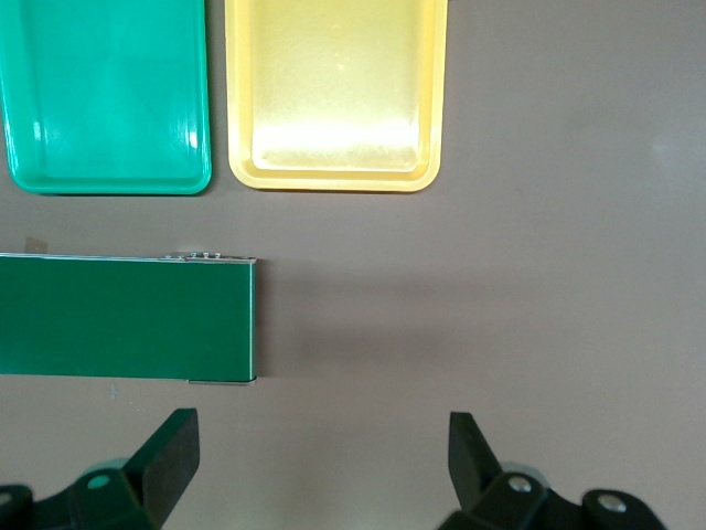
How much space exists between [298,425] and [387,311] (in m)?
0.211

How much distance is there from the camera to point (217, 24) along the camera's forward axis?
0.530 meters

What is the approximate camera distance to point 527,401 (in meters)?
0.611

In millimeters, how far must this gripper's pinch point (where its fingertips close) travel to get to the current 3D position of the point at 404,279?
429

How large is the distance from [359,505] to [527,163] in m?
0.544

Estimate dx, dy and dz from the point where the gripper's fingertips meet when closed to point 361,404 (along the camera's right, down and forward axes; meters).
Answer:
(0.019, 0.137, 0.446)

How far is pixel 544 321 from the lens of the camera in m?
0.595

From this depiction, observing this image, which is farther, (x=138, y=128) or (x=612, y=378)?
(x=612, y=378)

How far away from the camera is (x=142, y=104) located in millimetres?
545

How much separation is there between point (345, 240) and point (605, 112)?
14.89 inches

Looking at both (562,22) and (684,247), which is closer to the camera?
(562,22)

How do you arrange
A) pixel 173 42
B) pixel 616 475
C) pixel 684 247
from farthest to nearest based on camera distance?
1. pixel 616 475
2. pixel 684 247
3. pixel 173 42

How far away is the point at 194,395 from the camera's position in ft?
1.986

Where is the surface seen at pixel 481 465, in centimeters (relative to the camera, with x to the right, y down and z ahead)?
(3.4, 5.3, 11.4)

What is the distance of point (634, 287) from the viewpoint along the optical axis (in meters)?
0.589

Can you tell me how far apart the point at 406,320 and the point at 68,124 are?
1.687 feet

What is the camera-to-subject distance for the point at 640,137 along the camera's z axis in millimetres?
558

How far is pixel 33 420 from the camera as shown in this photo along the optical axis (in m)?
0.607

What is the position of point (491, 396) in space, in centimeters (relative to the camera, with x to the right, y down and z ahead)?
(19.4, 18.6, 61.0)

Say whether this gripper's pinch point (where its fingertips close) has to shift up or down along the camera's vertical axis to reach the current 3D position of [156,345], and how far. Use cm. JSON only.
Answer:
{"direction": "down", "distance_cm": 3.7}

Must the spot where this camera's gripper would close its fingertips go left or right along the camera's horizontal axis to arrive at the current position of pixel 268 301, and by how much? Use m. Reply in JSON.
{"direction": "left", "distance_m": 0.109}

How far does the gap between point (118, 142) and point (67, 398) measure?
366 millimetres

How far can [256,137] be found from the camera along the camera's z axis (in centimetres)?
55.3

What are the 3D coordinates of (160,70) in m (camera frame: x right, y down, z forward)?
(-0.248, -0.250, 0.538)

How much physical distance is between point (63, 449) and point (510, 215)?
717 mm

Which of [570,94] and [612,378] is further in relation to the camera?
[612,378]

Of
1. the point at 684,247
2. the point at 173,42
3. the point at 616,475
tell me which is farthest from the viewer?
the point at 616,475
